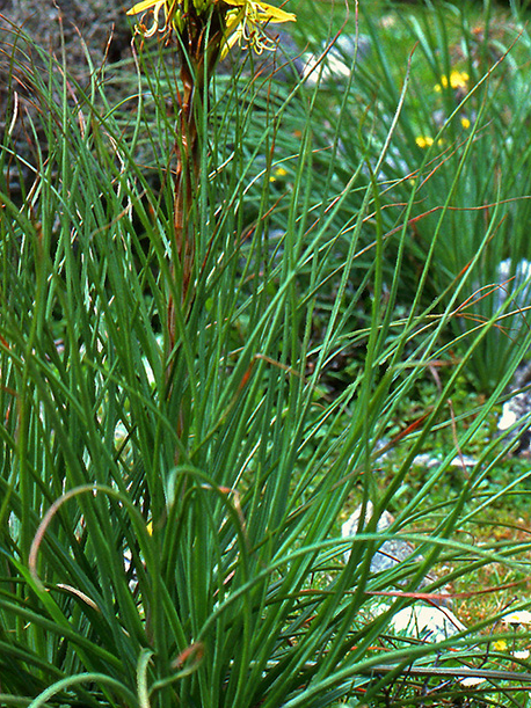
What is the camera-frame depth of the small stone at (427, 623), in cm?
255.1
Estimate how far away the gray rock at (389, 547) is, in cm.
284.0
